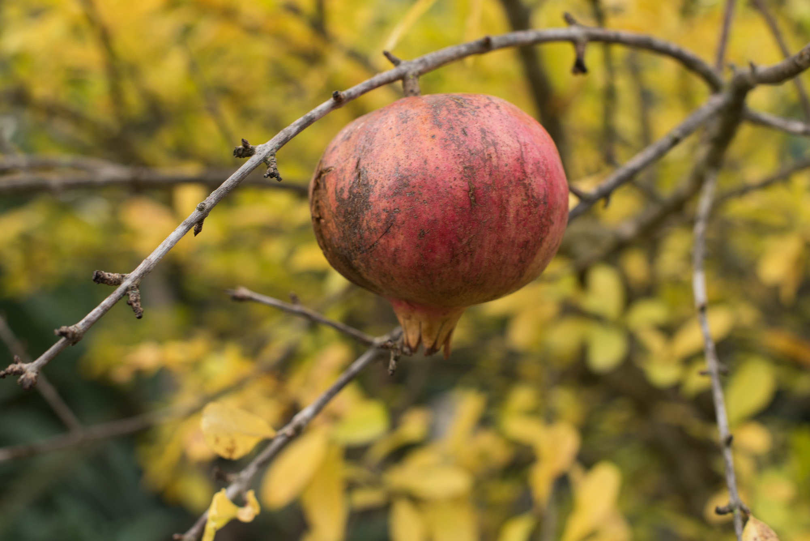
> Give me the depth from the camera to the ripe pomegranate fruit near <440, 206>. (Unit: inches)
roughly 8.5 inches
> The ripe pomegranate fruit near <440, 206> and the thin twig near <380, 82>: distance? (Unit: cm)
roughly 3.8 centimeters
